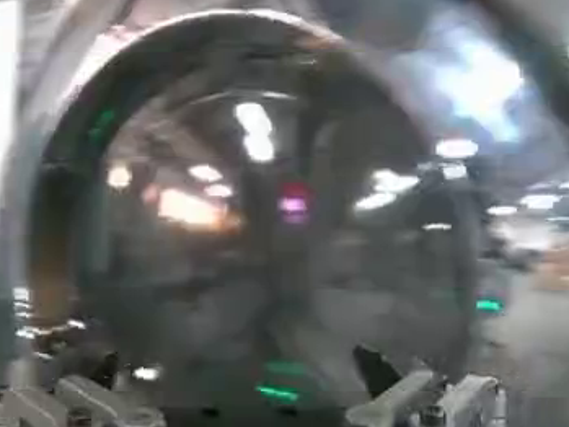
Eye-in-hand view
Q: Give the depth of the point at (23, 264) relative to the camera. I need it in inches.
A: 21.5 inches.
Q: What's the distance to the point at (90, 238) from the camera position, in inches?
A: 23.5 inches.
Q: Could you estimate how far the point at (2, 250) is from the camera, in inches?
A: 21.7 inches.
